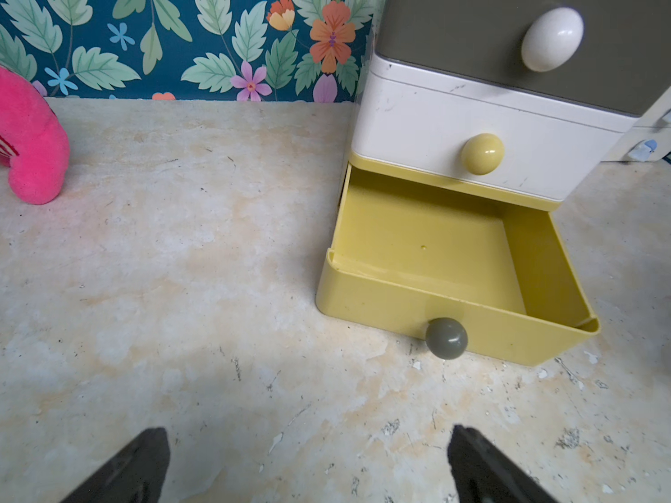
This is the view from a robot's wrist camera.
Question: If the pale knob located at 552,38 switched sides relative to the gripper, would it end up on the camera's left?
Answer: yes

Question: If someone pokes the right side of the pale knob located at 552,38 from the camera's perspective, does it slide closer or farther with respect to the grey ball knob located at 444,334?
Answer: closer

